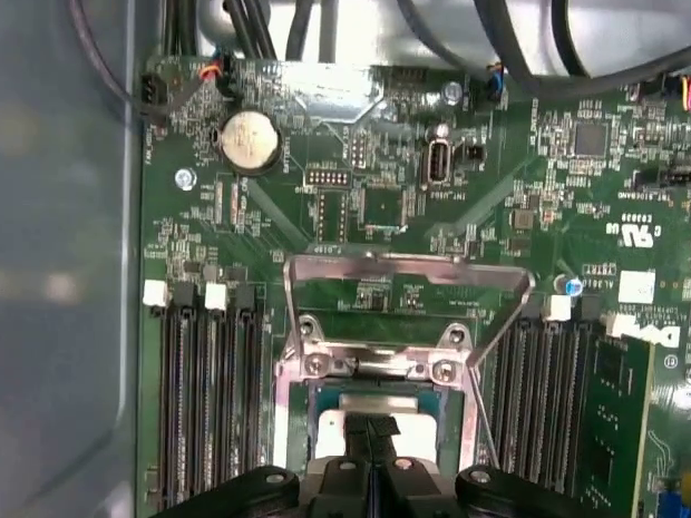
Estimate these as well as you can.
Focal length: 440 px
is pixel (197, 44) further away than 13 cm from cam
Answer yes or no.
Yes
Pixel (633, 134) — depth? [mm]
Maybe 162 mm.
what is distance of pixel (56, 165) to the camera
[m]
Approximately 0.119 m.
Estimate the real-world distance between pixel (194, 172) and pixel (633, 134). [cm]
approx 16.2 cm
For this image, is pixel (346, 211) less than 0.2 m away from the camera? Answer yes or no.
Yes
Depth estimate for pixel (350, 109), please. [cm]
Close to 16.1 cm.
